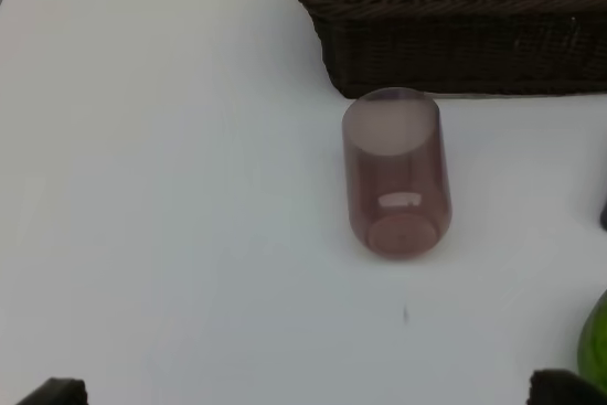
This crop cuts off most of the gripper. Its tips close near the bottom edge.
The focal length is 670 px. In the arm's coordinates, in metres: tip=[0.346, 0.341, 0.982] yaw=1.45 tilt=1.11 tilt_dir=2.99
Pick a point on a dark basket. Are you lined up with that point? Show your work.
Dark basket: at (448, 52)
Where the gripper would land if lowered vertically: below the picture
Gap right in the picture ≈ 0.118 m
Gap up in the picture ≈ 0.337 m
Picture right, in the arm's axes = (cos(yaw), sin(yaw)) = (cos(1.45), sin(1.45)) = (0.121, 0.993)
Picture up, in the arm's axes = (-sin(yaw), cos(yaw)) = (-0.993, 0.121)
Move = gap right × picture right + gap up × picture up = 0.118 × (0.121, 0.993) + 0.337 × (-0.993, 0.121) = (-0.320, 0.158) m
Target = tip + move = (0.346, 0.341) + (-0.320, 0.158) = (0.026, 0.499) m
Distance to move = √((-0.320)² + 0.158²) = 0.357 m
Lined up (within 0.02 m)? 0.357 ≥ 0.02, so no
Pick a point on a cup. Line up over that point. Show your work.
Cup: at (396, 173)
Where the gripper would land if lowered vertically: below the picture
Gap right in the picture ≈ 0.071 m
Gap up in the picture ≈ 0.226 m
Picture right, in the arm's axes = (cos(yaw), sin(yaw)) = (cos(1.45), sin(1.45)) = (0.121, 0.993)
Picture up, in the arm's axes = (-sin(yaw), cos(yaw)) = (-0.993, 0.121)
Move = gap right × picture right + gap up × picture up = 0.071 × (0.121, 0.993) + 0.226 × (-0.993, 0.121) = (-0.216, 0.098) m
Target = tip + move = (0.346, 0.341) + (-0.216, 0.098) = (0.130, 0.439) m
Distance to move = √((-0.216)² + 0.098²) = 0.237 m
Lined up already (within 0.02 m)? 0.237 ≥ 0.02, so no
